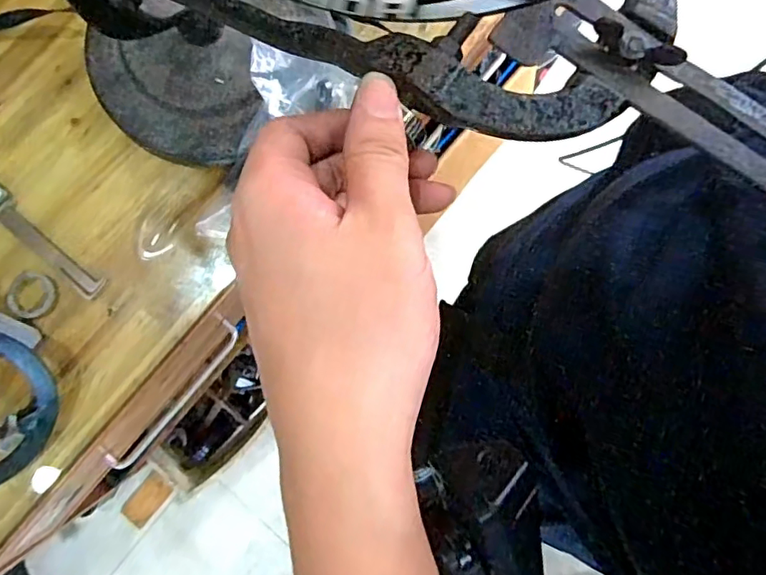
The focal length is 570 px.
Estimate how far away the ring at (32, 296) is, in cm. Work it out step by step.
Opposite edges: (5, 296), (59, 296)
Physical size ≈ 5.4 cm
Apparent size = 59 - 5 = 54 px
Distance = focal length · physical size / apparent size = 570 · 5.4 / 54 = 57.0 cm
